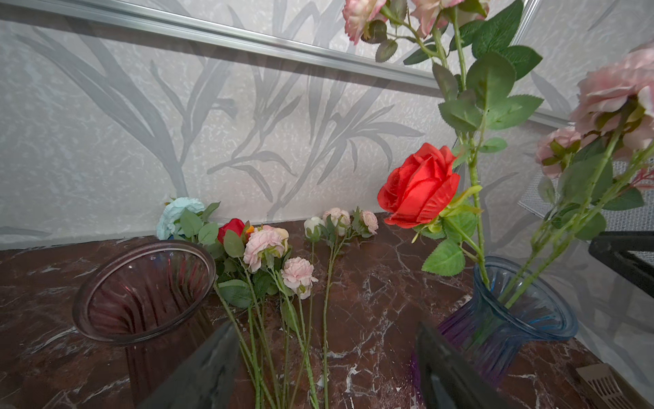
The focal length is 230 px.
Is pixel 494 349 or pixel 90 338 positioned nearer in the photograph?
pixel 90 338

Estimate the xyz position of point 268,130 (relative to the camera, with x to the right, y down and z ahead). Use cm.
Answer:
(-13.2, -15.9, 53.1)

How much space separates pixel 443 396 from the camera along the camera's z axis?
0.247 ft

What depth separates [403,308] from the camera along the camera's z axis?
479mm

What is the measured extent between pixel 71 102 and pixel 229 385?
1.782 feet

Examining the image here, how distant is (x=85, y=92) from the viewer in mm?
387

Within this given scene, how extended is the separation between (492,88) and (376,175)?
0.529m

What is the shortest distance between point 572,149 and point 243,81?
0.539m

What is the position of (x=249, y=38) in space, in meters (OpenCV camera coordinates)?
(-0.135, -0.274, 0.407)

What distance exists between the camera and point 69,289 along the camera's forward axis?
0.392 metres

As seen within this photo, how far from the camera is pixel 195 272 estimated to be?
0.231 meters

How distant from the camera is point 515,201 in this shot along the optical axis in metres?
0.641

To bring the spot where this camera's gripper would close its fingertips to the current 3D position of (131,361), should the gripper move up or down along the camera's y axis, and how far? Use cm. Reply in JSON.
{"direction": "down", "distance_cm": 8.3}

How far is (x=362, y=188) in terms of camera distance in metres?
0.726

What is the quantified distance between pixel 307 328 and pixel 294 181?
345mm

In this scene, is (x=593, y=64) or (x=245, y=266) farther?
(x=593, y=64)

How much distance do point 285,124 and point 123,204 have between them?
1.284ft

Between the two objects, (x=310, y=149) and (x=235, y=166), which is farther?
(x=310, y=149)

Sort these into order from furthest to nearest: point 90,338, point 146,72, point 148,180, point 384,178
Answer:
point 384,178
point 148,180
point 146,72
point 90,338

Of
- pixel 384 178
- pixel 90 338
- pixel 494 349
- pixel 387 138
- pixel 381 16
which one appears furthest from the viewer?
pixel 384 178

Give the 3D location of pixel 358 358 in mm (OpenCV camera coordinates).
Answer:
(55, 242, 385)

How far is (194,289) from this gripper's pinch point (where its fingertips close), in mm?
189

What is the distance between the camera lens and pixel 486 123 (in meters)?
0.217

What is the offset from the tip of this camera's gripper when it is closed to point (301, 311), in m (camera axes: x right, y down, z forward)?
(-0.044, 0.134, 0.326)

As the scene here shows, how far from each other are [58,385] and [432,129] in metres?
0.903

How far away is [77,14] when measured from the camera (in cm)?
32.2

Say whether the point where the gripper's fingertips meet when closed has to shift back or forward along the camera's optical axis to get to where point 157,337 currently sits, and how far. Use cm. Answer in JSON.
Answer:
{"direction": "forward", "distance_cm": 7.5}
